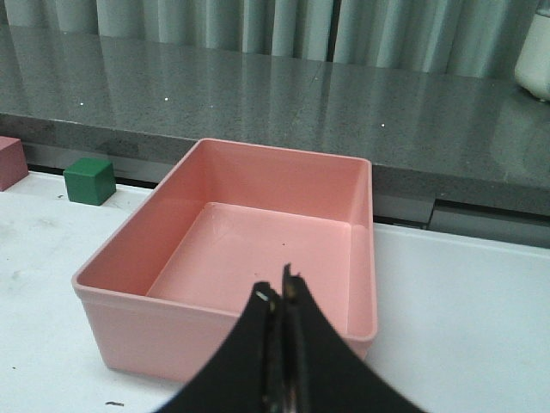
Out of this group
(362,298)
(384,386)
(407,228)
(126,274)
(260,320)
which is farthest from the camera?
(407,228)

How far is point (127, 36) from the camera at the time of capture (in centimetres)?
123.1

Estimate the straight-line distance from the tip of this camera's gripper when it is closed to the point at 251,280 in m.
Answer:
0.376

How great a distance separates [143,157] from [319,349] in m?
0.602

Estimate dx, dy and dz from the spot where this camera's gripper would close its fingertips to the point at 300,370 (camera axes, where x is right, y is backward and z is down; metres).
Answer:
(0.002, 0.043, -0.002)

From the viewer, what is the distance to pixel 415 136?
2.222 ft

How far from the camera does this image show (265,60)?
3.508 ft

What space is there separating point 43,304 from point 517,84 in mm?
1060

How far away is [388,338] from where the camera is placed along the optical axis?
43.3 cm

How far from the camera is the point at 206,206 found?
0.619 meters

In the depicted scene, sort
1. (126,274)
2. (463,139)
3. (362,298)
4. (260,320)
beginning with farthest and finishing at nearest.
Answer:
(463,139) → (126,274) → (362,298) → (260,320)

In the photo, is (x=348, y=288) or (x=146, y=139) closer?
(x=348, y=288)

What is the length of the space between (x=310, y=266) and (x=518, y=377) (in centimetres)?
23.4

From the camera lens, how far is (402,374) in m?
0.396

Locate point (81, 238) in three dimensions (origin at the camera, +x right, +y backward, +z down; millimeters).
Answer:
(-244, -544, 54)

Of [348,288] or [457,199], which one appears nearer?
[348,288]

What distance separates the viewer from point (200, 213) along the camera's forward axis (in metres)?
0.599

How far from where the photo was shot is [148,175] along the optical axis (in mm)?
658

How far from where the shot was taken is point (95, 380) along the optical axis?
1.217 feet

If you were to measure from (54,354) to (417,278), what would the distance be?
1.308 ft

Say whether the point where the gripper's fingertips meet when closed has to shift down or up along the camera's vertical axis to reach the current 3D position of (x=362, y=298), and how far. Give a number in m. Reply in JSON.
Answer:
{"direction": "down", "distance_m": 0.059}

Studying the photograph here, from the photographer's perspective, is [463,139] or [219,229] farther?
[463,139]

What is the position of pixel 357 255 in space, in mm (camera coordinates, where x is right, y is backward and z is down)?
(95, -474, 66)

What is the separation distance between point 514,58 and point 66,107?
1.017m

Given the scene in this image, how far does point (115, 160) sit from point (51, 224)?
0.138m

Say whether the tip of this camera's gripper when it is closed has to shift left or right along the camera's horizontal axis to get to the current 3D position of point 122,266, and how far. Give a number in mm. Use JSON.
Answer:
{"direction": "left", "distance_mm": 144}

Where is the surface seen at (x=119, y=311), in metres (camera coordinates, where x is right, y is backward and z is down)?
(-0.119, -0.330, 0.089)
